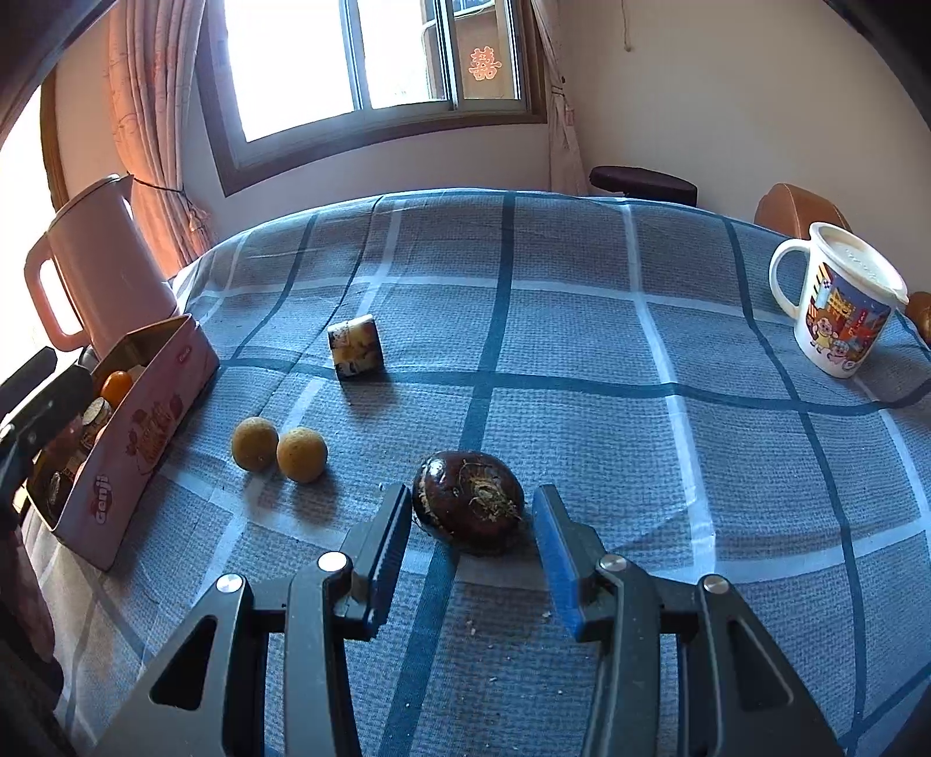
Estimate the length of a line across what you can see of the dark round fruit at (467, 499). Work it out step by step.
Actual size ≈ 3.6 cm
Edges: (459, 549), (475, 451)
Size in pixels = sqrt((475 - 459)^2 + (549 - 451)^2) = 99 px
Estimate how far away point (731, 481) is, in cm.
13.1
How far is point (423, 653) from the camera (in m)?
0.102
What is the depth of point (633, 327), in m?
0.221
